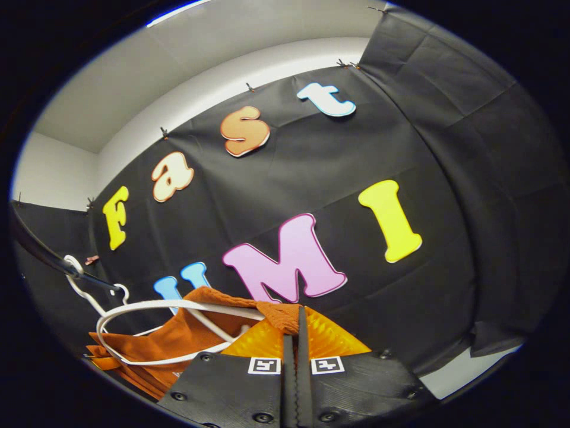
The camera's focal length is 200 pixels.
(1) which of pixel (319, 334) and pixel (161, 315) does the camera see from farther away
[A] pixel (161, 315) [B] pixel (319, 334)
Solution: A
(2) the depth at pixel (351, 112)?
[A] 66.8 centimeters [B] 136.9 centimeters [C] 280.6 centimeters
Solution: A
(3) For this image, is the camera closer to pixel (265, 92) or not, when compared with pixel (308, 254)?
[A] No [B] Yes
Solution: A
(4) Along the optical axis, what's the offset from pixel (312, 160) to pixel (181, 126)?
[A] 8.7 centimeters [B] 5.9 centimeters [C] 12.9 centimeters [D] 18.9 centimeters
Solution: C
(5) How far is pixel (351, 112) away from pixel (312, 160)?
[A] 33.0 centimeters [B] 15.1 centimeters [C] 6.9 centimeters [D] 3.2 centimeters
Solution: A
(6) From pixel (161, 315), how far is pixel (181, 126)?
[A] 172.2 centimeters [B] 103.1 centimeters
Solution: B
